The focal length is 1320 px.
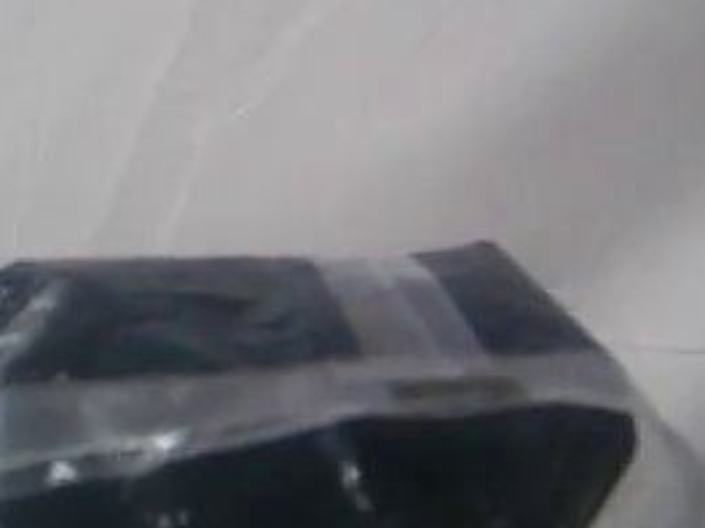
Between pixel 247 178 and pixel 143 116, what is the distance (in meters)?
0.078

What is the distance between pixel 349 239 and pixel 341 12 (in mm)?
123

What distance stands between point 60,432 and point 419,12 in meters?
0.626

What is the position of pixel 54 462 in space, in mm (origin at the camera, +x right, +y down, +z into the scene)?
(-19, 13, 84)

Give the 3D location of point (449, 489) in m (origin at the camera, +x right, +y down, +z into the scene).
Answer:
(0.007, 0.015, 0.094)

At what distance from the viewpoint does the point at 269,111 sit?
0.730 m

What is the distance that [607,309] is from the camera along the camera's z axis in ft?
2.180

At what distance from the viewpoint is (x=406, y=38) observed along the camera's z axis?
697 millimetres

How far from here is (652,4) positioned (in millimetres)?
647

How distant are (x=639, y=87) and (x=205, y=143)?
0.793 ft

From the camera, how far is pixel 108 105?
0.770 m

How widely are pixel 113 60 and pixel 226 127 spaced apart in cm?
8.6

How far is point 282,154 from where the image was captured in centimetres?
72.7

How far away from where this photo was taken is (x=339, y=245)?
717mm

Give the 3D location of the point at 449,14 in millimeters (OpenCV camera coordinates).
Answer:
(50, -129, 687)

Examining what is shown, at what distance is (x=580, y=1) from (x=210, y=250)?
9.59 inches

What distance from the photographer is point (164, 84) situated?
0.755 meters

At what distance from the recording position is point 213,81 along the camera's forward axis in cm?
74.3
